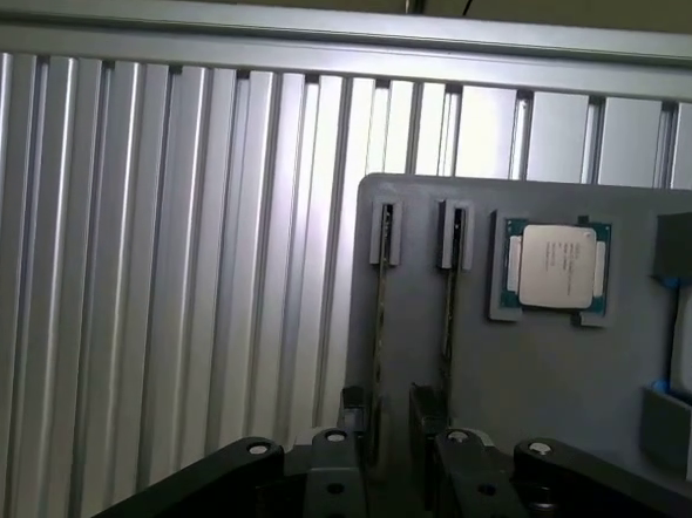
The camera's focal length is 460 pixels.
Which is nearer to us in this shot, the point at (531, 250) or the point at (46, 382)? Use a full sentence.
In this photo, of the point at (531, 250) and the point at (46, 382), the one closer to the camera is the point at (531, 250).

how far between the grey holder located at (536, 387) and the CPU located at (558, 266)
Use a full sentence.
The CPU located at (558, 266) lies at a distance from the grey holder located at (536, 387) of about 6.8 centimeters.

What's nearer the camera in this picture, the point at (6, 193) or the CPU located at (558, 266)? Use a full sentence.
Out of the point at (6, 193) and the CPU located at (558, 266), closest to the camera is the CPU located at (558, 266).

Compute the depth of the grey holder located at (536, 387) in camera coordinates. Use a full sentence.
Looking through the camera, the grey holder located at (536, 387) is about 24.9 centimeters away.

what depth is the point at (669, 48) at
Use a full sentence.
The point at (669, 48) appears at a camera distance of 24.9 centimeters.

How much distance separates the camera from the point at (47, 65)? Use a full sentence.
The point at (47, 65) is at a depth of 27.5 centimeters.

